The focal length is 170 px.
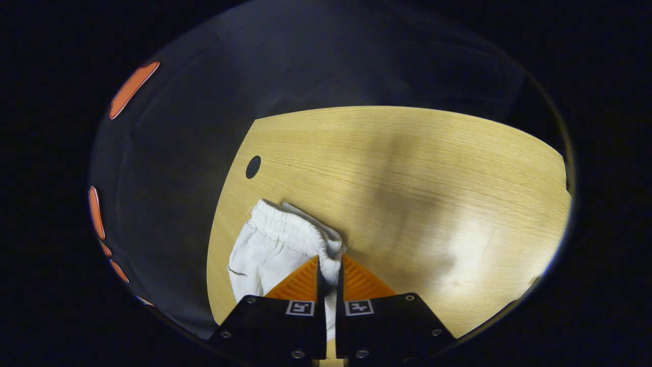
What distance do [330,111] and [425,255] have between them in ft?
0.861

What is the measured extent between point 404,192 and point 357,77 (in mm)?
482

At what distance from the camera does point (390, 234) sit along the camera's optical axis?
0.455ft

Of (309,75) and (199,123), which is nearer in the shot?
(199,123)

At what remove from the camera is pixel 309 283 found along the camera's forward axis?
0.277 ft

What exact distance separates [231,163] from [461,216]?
49.8 cm

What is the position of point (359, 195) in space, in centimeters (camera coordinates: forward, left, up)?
(16.9, -3.4, -0.9)

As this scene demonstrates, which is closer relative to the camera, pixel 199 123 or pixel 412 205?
pixel 412 205

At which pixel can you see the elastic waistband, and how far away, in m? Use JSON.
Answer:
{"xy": [290, 229], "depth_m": 0.175}

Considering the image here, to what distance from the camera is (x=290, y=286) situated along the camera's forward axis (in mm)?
80

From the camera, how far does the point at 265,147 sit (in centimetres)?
31.2

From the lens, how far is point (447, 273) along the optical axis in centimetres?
9.4

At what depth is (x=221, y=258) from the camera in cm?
27.9

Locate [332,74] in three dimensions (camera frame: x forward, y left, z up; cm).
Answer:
(40.2, -1.9, 40.7)

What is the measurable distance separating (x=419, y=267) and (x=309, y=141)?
0.765 feet

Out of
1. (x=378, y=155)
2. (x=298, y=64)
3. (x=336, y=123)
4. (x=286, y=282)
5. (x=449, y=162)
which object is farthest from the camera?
(x=298, y=64)

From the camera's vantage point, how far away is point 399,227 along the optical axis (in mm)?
138

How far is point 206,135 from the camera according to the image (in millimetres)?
316
